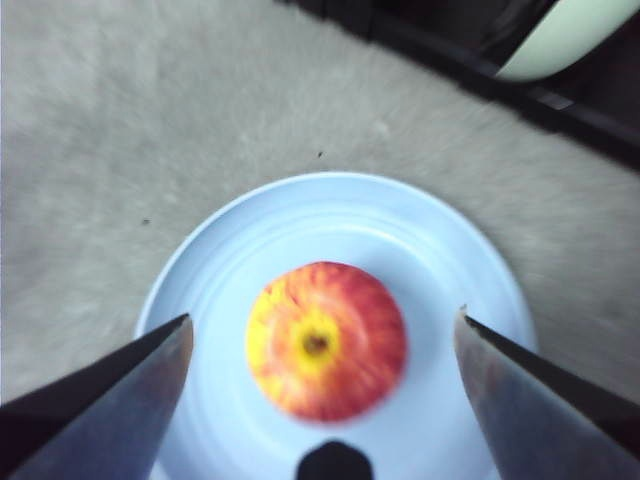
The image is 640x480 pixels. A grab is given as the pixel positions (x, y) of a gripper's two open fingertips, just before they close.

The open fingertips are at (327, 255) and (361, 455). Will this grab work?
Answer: Yes

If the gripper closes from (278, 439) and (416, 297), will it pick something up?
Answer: Yes

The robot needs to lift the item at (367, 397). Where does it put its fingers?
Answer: [[250, 410], [408, 286]]

